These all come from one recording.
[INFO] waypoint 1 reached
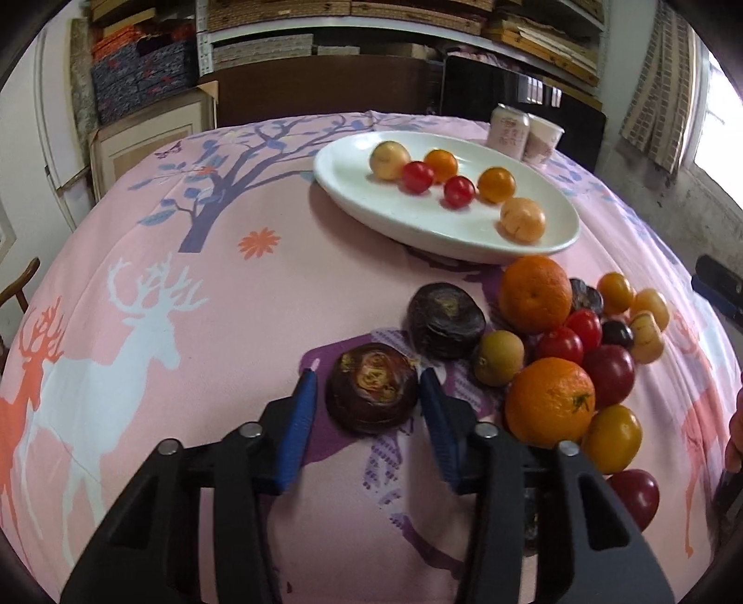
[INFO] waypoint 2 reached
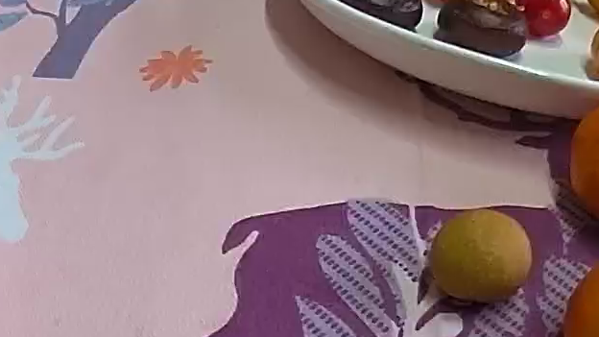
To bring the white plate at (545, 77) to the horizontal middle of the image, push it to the left.
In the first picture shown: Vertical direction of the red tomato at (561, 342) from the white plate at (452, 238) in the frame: down
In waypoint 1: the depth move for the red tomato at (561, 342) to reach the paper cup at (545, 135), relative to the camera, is farther
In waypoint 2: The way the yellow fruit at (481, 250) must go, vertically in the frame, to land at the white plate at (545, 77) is up.
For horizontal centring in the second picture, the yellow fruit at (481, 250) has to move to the left.
